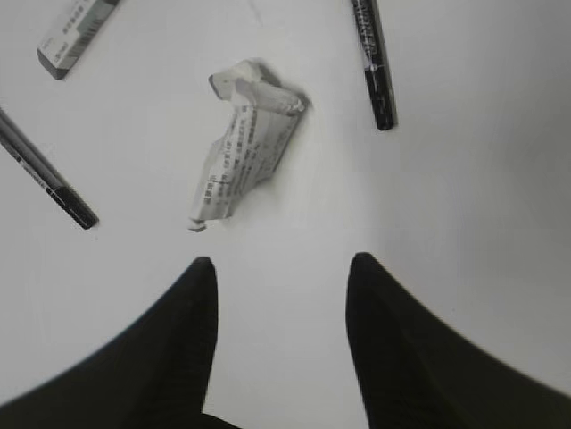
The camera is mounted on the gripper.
Input: Compared with the spot at pixel (x=382, y=277), is the spot at pixel (x=172, y=70) farther from the camera? (Y/N)
Output: Y
Input: Estimate the camera's range to the spot at pixel (x=30, y=240).
Output: 27.1 centimetres
Input: How much further from the camera does the spot at pixel (x=20, y=379) appear to be than the spot at pixel (x=331, y=364)?
Output: 6.7 centimetres
Input: Estimate how far from the lens the spot at pixel (x=136, y=78) is.
Output: 22.8 centimetres
Input: How far does the spot at pixel (x=30, y=240) sit from the spot at pixel (x=3, y=24)?
Output: 12.5 centimetres
Input: From the spot at pixel (x=382, y=277), how far is the spot at pixel (x=331, y=364)?
Output: 15.3 centimetres
Input: Give me the direct distance from the spot at pixel (x=20, y=379) to the spot at pixel (x=136, y=78).
Output: 22.9 centimetres
